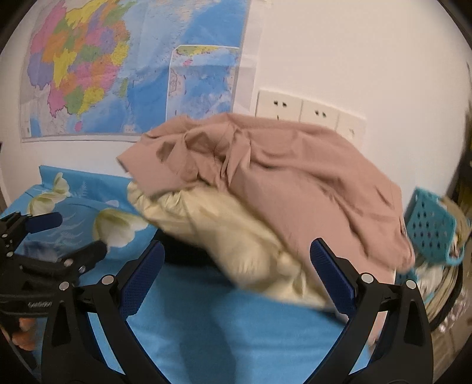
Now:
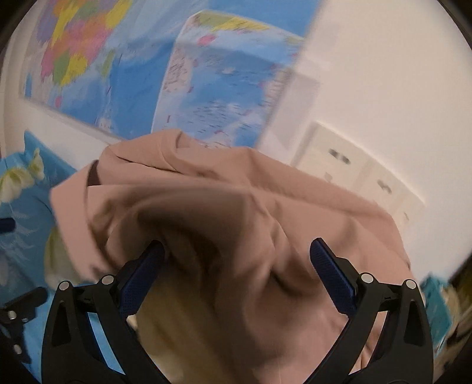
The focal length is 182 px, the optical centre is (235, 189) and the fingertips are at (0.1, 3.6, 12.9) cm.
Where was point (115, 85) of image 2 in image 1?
[133, 101]
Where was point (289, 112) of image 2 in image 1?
[242, 89]
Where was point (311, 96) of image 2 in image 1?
[253, 76]
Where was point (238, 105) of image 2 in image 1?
[214, 93]
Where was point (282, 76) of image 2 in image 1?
[233, 72]
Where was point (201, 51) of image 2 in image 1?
[186, 69]
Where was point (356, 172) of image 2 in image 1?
[295, 110]
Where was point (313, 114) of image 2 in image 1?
[256, 86]
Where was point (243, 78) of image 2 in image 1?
[213, 78]
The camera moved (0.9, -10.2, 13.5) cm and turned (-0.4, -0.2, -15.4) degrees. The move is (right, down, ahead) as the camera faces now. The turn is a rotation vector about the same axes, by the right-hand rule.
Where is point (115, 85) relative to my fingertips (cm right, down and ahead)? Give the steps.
Match in image 1: (133, 101)
Lens distortion: too large to triangulate
Estimated depth ≈ 19.1 cm
Right of the camera ≈ -17.7 cm
Down from the camera ≈ -15.3 cm
Offset = (right, down, depth) - fingertips = (-17.7, -15.3, 19.1) - (0.1, 3.6, 12.9) = (-17.8, -18.9, 6.2) cm
Between the fingers? no
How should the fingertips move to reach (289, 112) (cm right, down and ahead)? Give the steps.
Match in image 1: (242, 89)
Lens distortion: too large to triangulate
Estimated depth ≈ 17.7 cm
Right of the camera ≈ 5.8 cm
Down from the camera ≈ -8.3 cm
Offset = (right, down, depth) - fingertips = (5.8, -8.3, 17.7) - (0.1, 3.6, 12.9) = (5.7, -11.9, 4.8) cm
Between the fingers? no
